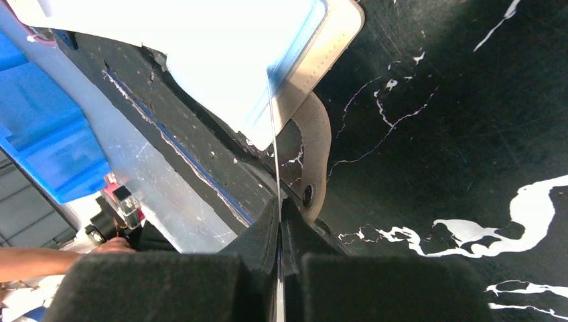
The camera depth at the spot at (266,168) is 207 mm.
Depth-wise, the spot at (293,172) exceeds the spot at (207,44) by 32 mm.
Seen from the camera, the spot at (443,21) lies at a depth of 82 mm.
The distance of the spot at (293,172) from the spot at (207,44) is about 85 mm.
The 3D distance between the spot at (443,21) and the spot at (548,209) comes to 70 mm.
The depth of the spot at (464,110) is 93 mm.
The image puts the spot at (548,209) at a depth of 94 mm.
